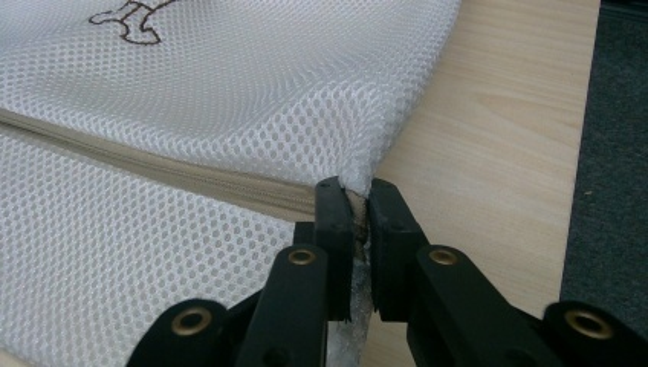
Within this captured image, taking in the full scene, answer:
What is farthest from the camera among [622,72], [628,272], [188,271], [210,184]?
[622,72]

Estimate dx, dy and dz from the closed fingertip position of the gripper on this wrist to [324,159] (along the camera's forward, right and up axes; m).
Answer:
(0.028, -0.008, 0.019)

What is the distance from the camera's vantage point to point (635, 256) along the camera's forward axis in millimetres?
868

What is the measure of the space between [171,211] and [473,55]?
19.8cm

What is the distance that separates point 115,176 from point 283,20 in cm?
14.4

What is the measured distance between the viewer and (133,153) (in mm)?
169

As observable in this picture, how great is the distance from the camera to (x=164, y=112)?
0.180 metres

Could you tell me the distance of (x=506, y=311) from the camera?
0.056 meters

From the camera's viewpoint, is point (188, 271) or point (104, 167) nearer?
point (188, 271)

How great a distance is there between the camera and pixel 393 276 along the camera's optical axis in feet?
0.256

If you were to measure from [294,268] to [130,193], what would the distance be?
0.131 m

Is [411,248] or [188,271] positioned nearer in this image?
[411,248]

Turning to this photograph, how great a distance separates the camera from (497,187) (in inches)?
6.90

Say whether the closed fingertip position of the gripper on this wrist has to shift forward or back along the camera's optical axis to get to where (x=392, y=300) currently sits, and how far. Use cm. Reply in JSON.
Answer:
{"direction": "back", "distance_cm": 3.3}

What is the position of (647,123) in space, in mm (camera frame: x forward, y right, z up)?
(1000, 983, 186)

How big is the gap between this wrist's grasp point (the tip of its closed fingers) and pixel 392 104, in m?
0.047

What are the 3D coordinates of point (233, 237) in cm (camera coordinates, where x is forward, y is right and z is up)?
(13.8, -3.7, -2.2)

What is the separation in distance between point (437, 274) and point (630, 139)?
1.295 m

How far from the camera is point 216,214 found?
0.147 meters

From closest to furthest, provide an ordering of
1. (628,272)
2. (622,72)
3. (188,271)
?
(188,271)
(628,272)
(622,72)

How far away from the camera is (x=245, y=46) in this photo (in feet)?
0.717

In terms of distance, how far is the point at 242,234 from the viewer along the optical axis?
13.7 centimetres

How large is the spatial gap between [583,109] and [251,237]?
198 millimetres

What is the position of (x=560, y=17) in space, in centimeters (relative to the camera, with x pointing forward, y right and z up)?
(21.6, 15.6, 10.9)

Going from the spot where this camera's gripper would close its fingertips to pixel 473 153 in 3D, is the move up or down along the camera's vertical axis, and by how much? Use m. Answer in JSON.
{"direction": "up", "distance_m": 0.025}

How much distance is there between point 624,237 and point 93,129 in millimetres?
1187

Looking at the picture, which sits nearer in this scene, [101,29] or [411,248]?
[411,248]
